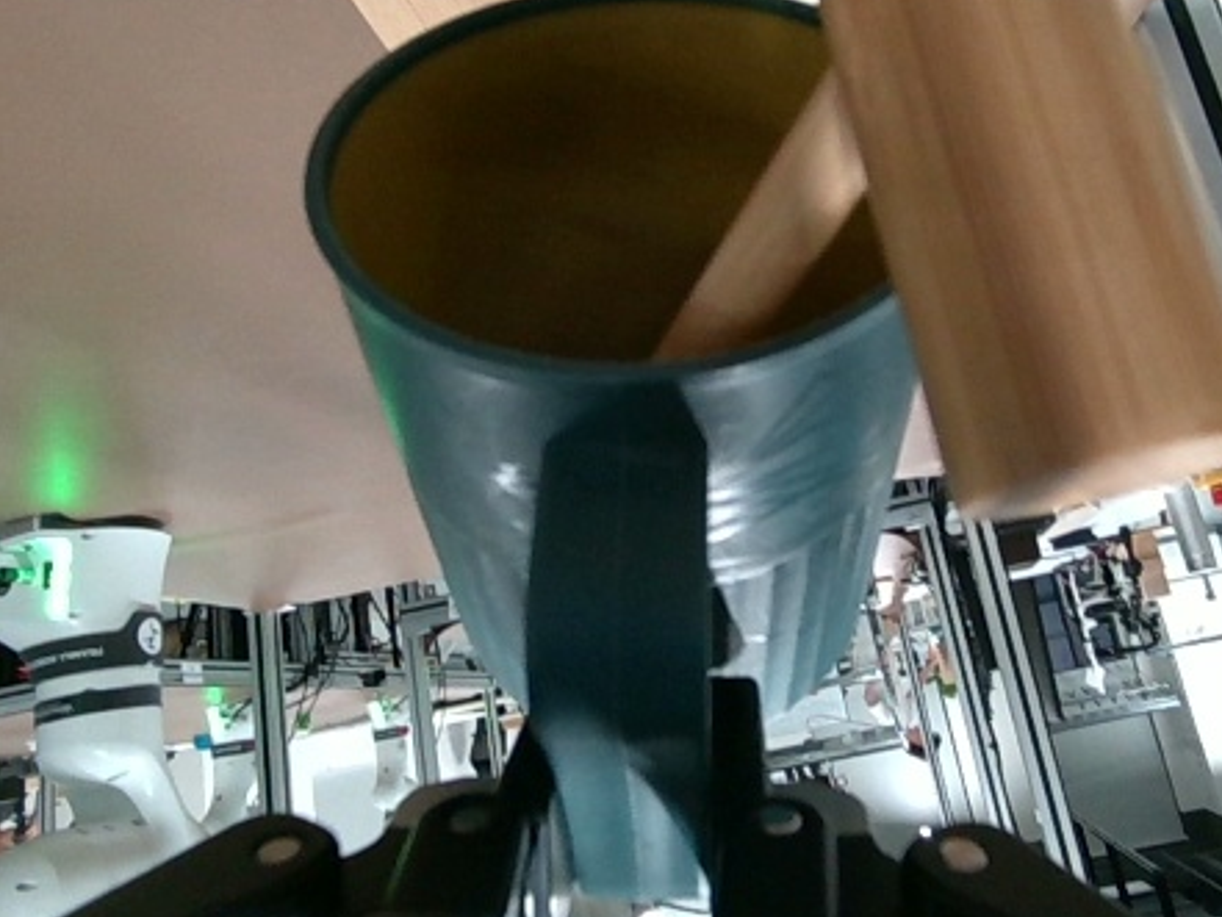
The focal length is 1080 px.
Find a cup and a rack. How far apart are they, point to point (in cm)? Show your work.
Cup: at (627, 441), depth ~ 10.8 cm
Rack: at (1012, 106), depth ~ 8.1 cm
Gap across the image ~ 4.1 cm
Depth gap = 10.8 - 8.1 = 2.7 cm
Distance = sqrt(gap across the image**2 + depth gap**2) = sqrt(4.1**2 + 2.7**2) = 4.9 cm
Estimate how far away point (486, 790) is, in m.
0.12
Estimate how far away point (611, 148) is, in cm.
16.3
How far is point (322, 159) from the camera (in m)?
0.12
